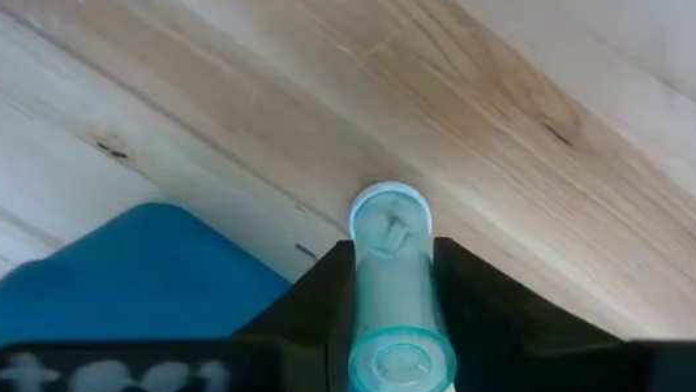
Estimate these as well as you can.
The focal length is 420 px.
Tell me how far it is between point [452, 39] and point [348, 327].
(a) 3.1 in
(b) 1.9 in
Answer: a
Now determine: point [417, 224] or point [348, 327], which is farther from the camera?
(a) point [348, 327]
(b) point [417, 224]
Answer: b
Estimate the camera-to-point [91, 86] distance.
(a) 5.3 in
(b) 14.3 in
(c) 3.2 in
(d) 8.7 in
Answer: a
